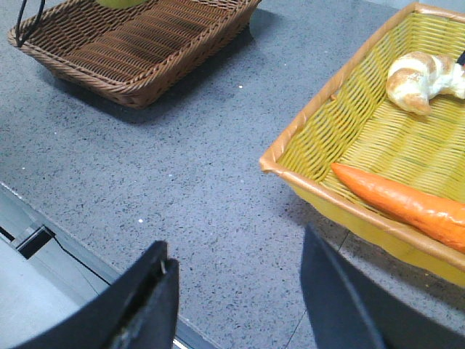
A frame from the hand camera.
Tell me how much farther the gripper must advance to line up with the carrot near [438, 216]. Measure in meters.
0.165
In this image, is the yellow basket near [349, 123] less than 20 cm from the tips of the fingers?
No
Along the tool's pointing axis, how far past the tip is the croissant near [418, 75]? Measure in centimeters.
33.1
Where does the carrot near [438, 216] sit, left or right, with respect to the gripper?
right
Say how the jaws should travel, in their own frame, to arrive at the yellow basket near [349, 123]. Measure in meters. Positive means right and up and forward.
+0.130, -0.027, +0.301
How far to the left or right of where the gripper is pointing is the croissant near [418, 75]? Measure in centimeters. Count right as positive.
+21.3
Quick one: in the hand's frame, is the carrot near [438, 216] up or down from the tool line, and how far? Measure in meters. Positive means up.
-0.071
